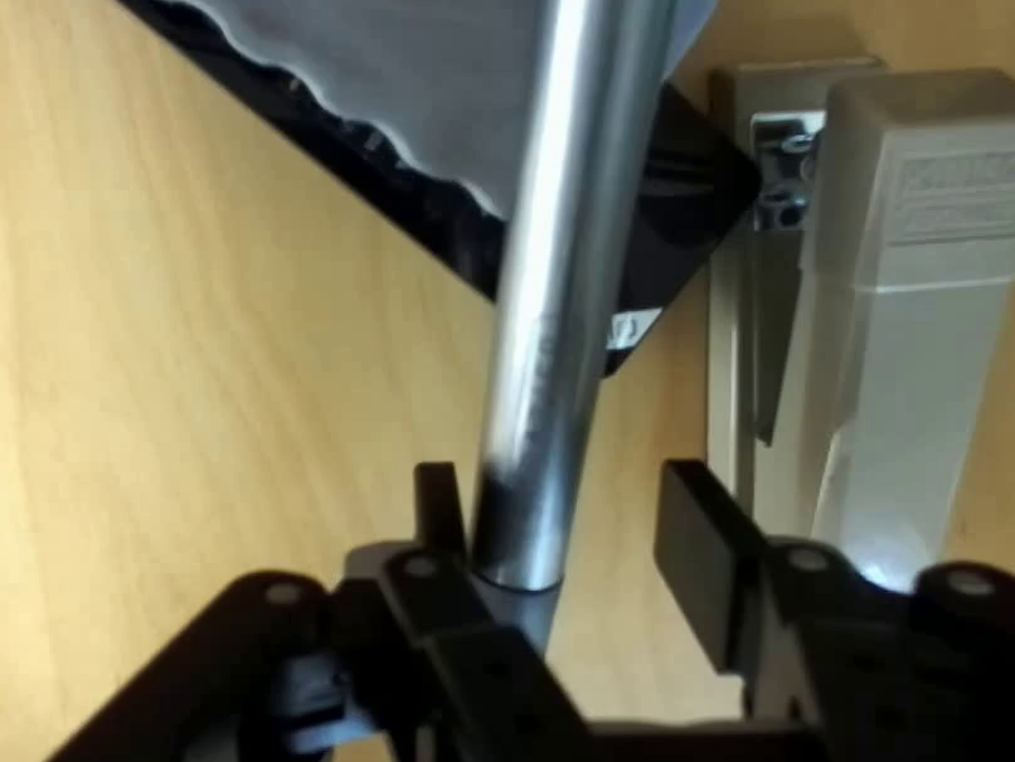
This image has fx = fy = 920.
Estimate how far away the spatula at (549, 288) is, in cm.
14.3
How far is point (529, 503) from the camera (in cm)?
15.3
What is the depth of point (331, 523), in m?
0.219
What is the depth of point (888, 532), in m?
0.182
